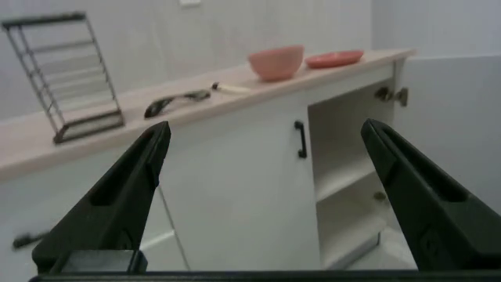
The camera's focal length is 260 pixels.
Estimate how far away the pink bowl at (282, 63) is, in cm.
65.5
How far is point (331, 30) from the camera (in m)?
1.40
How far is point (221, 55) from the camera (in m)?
1.13
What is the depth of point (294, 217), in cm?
73.6
